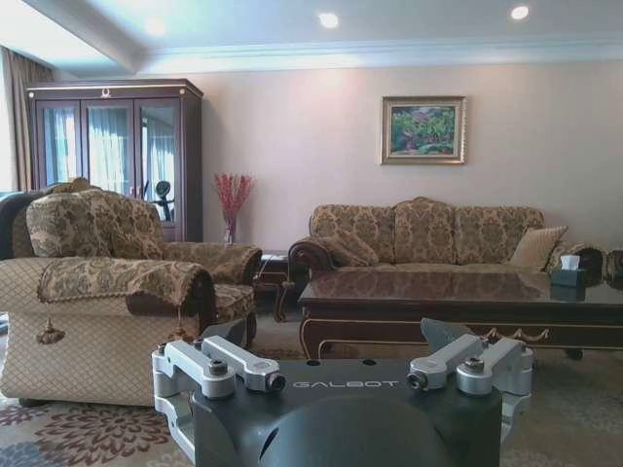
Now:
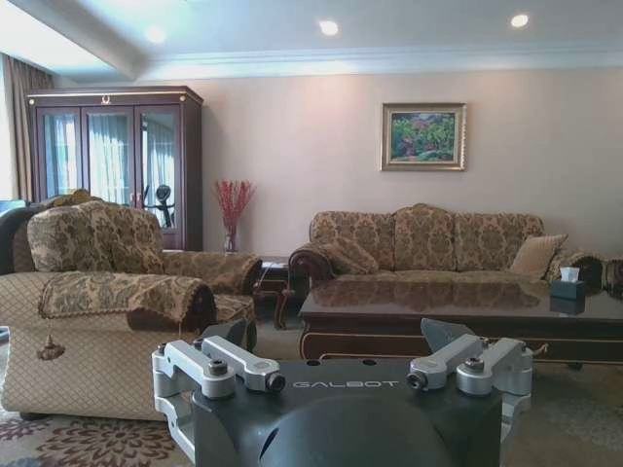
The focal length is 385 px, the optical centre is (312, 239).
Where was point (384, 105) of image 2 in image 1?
[383, 99]
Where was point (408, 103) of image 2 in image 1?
[408, 97]
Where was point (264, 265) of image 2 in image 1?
[263, 257]
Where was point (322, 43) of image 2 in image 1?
[323, 36]
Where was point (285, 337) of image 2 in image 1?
[285, 328]
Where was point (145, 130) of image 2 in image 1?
[145, 126]
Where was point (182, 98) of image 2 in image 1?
[182, 91]
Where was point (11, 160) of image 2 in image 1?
[10, 153]
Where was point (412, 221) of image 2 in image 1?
[412, 214]
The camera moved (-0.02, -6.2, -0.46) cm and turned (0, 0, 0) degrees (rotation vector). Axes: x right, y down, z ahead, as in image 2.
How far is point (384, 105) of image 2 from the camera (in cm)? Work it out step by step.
In image 1: (383, 99)
Lens distortion: small
Without the rotation = (383, 99) rotated by (0, 0, 0) degrees = (383, 99)
Shift in y = 99 - 105 = -6 px, too small to triangulate
Depth by eye: about 360.6 cm
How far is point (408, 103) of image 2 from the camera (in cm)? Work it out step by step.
In image 1: (408, 97)
Lens distortion: small
Without the rotation = (408, 97) rotated by (0, 0, 0) degrees = (408, 97)
Shift in y = 97 - 103 = -6 px, too small to triangulate
Depth by eye: about 358.3 cm
